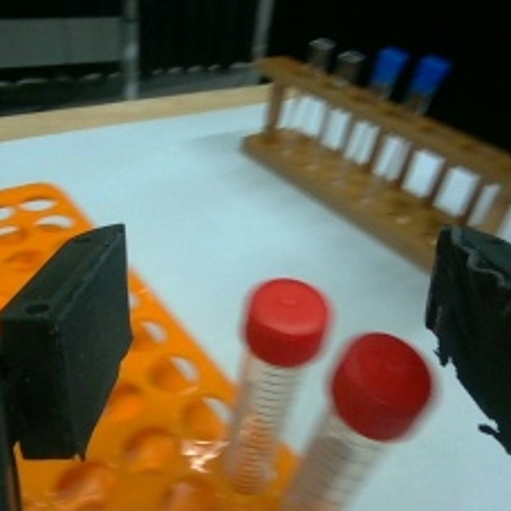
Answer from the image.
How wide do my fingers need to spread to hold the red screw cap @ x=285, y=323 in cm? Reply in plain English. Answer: The red screw cap @ x=285, y=323 has a width of 1.8 centimetres.
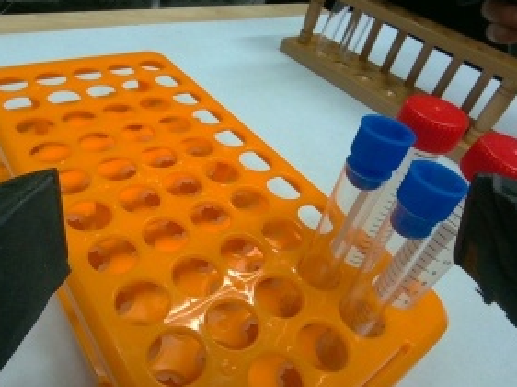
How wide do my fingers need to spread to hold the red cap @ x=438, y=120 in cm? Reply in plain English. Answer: The red cap @ x=438, y=120 has a width of 2.0 centimetres.
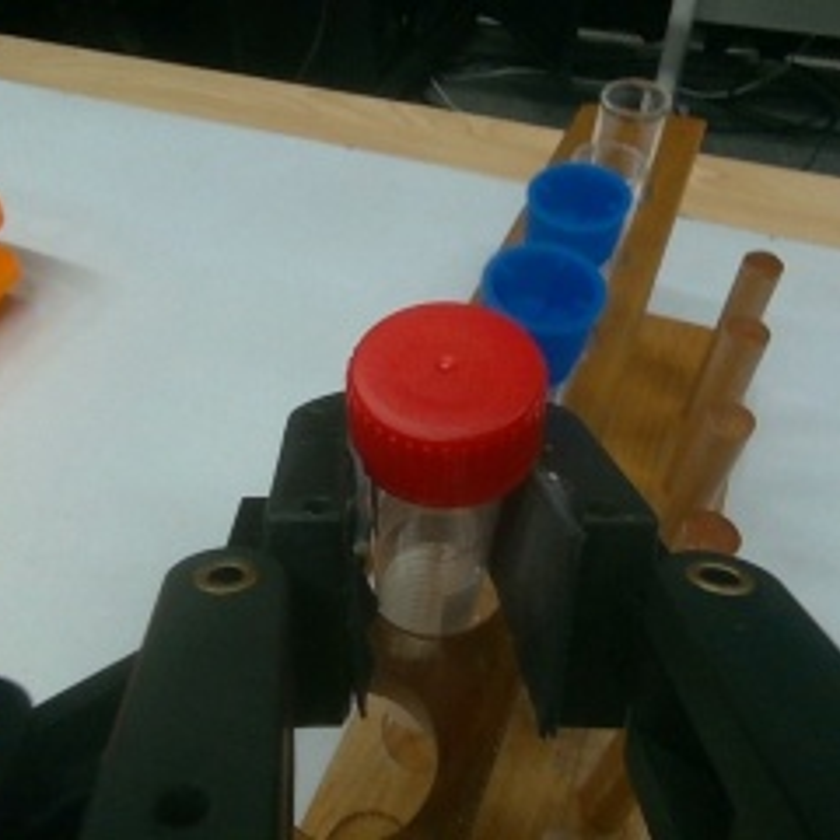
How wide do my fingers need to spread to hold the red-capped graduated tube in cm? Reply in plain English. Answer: The red-capped graduated tube has a width of 1.7 centimetres.
